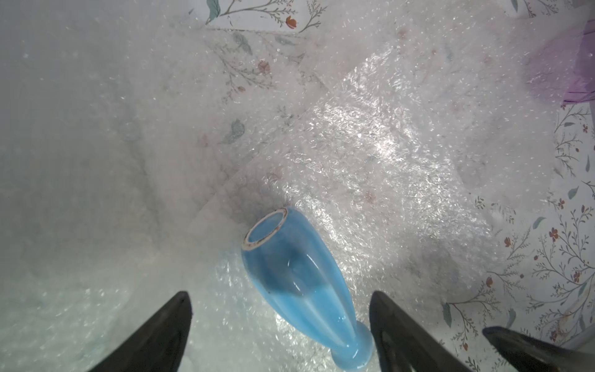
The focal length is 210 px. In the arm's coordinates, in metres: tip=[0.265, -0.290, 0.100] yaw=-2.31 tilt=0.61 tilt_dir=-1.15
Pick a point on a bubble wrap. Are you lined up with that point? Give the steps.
Bubble wrap: at (350, 166)
Going straight down, the gripper lands at: (268, 277)
Error right in the image ≈ 0.093 m
Error up in the image ≈ 0.077 m
Image right, in the arm's axes = (cos(yaw), sin(yaw)) = (cos(-2.31), sin(-2.31)) = (-0.674, -0.739)
Image up, in the arm's axes = (-sin(yaw), cos(yaw)) = (0.739, -0.674)
Move = error right × image right + error up × image up = 0.093 × (-0.674, -0.739) + 0.077 × (0.739, -0.674) = (-0.006, -0.121) m
Target = tip + move = (0.265, -0.290) + (-0.006, -0.121) = (0.259, -0.411) m
Length of the move = √((-0.006)² + (-0.121)²) = 0.121 m
Lined up (within 0.02 m)? 0.121 ≥ 0.02, so no
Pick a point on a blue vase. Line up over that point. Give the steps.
Blue vase: at (290, 265)
Going straight down, the gripper lands at: (268, 277)
Error right in the image ≈ 0.013 m
Error up in the image ≈ 0.006 m
Image right, in the arm's axes = (cos(yaw), sin(yaw)) = (cos(-2.31), sin(-2.31)) = (-0.674, -0.739)
Image up, in the arm's axes = (-sin(yaw), cos(yaw)) = (0.739, -0.674)
Move = error right × image right + error up × image up = 0.013 × (-0.674, -0.739) + 0.006 × (0.739, -0.674) = (-0.004, -0.014) m
Target = tip + move = (0.265, -0.290) + (-0.004, -0.014) = (0.261, -0.304) m
Length of the move = √((-0.004)² + (-0.014)²) = 0.015 m
Lined up already (within 0.02 m)? 0.015 < 0.02, so yes
